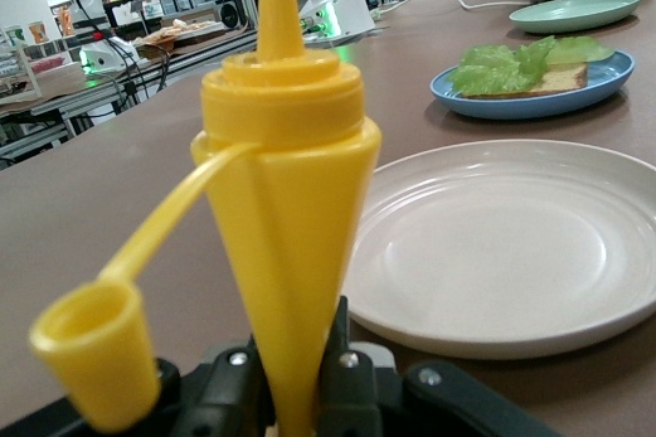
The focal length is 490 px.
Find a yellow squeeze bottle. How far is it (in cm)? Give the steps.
Pixel: (285, 202)
Opposite edges: (213, 209), (376, 160)
Size in pixels = √((376 − 213)² + (209 − 160)²) = 170 px
Real size ≈ 3.5 cm
Distance = focal length × real size ÷ size in pixels = 490 × 3.5 ÷ 170 = 10.1 cm
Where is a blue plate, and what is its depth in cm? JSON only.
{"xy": [554, 102], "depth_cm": 41.7}
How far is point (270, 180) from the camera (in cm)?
9.4
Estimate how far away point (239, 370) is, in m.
0.112
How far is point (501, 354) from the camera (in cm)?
17.9
